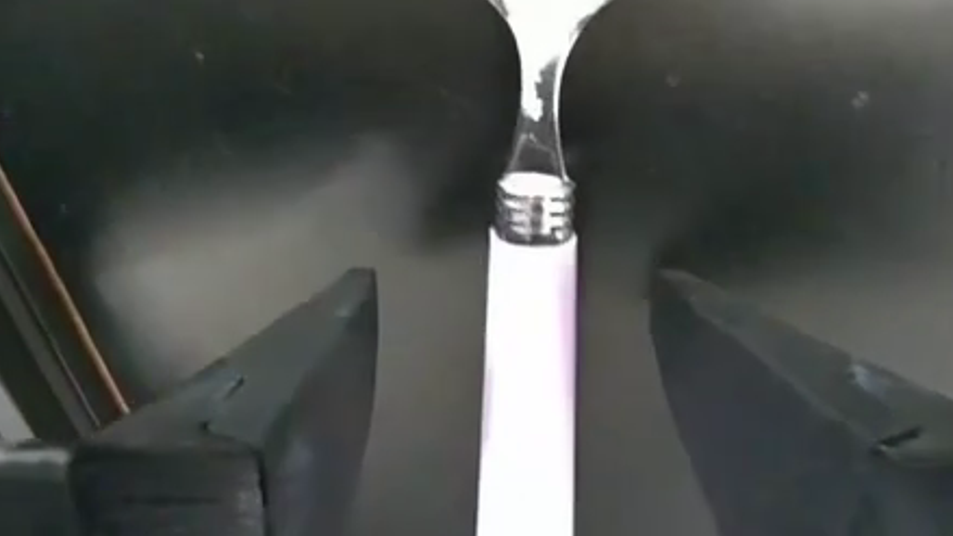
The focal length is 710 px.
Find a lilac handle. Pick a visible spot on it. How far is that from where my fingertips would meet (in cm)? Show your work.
Where the fingertips would meet: pixel (518, 298), depth ≈ 11.0 cm
Lilac handle: pixel (530, 296), depth ≈ 10.1 cm
Forward = object depth - fingertip depth = 10.1 - 11.0 = -0.9 cm
Right of the fingertips ≈ 0.1 cm
Down from the fingertips ≈ -0.2 cm
Total distance = √(forward² + right² + down²) = √((-0.9)² + 0.1² + (-0.2)²) = 0.9 cm
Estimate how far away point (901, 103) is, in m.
0.095
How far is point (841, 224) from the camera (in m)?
0.101
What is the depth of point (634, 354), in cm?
11.4
